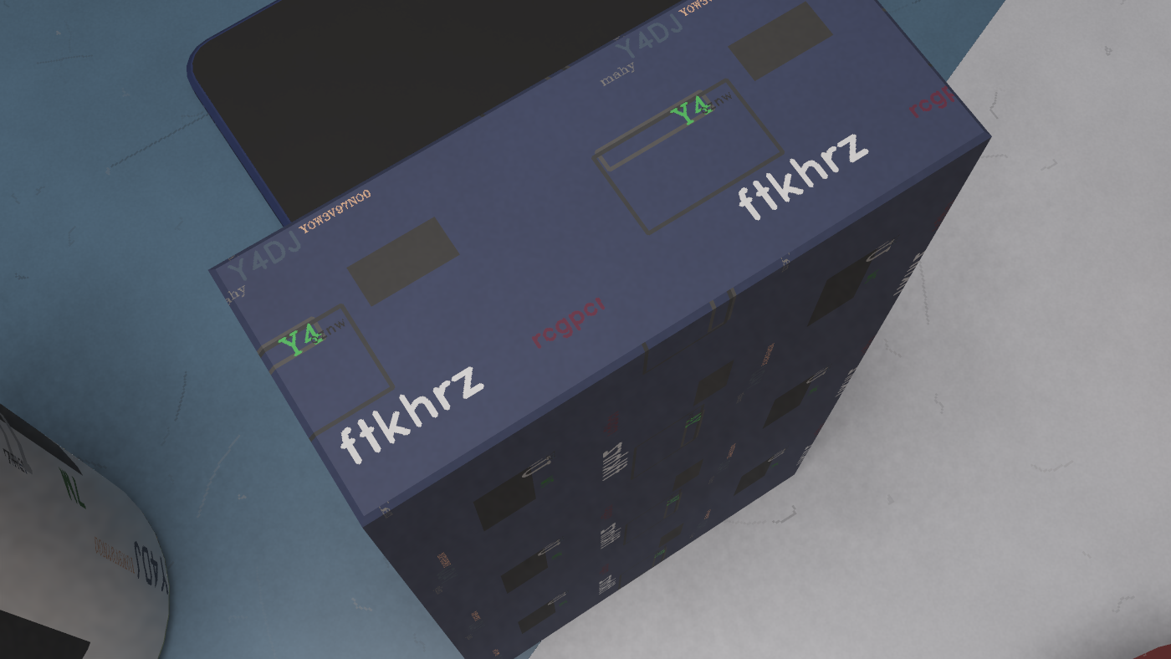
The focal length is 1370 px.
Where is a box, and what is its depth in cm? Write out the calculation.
Location: (608, 300)
Opposite edges: (334, 480), (963, 103)
Size in the image = sqrt((963 - 334)**2 + (480 - 103)**2) = 733 px
Actual size ~ 8.7 cm
Depth = focal length * actual size / size in the image = 1370 * 8.7 / 733 = 16.3 cm
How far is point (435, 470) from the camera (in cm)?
15.0
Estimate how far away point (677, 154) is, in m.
0.163
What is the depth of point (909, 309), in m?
0.341
